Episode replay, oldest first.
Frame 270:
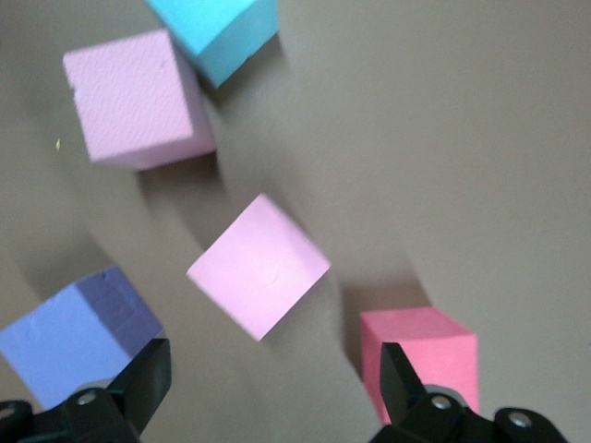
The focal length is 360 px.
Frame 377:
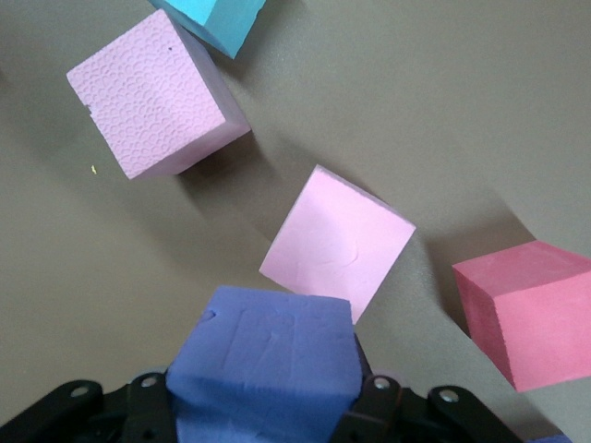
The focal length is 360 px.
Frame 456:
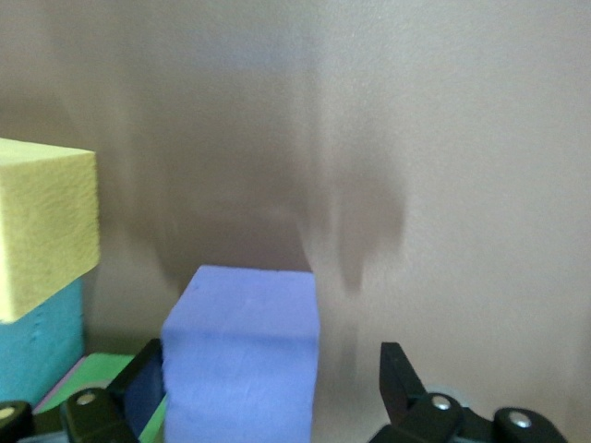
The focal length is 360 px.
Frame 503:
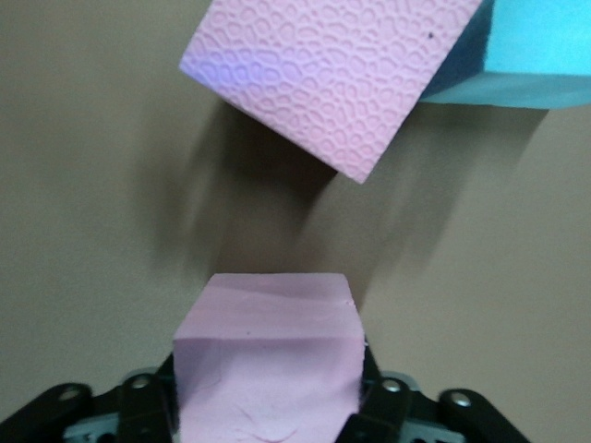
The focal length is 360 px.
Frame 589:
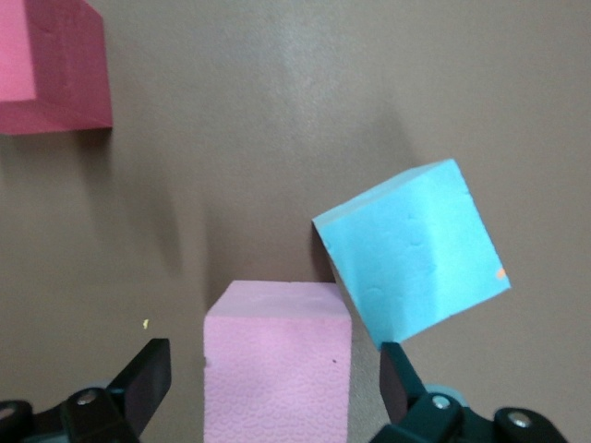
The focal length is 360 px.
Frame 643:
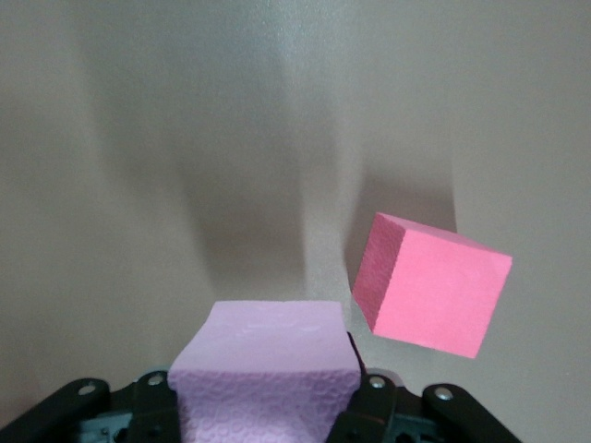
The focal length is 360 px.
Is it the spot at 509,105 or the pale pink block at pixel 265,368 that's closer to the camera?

pale pink block at pixel 265,368

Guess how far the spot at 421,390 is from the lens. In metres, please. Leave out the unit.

0.263

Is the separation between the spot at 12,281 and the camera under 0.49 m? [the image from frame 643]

Yes.

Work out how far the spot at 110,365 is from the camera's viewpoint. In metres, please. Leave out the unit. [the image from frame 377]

0.274

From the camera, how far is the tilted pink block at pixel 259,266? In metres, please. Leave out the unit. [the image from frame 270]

0.210

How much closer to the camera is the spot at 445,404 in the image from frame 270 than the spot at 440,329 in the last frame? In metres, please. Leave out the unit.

0.085

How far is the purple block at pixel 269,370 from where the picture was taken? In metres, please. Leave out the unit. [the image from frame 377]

0.111

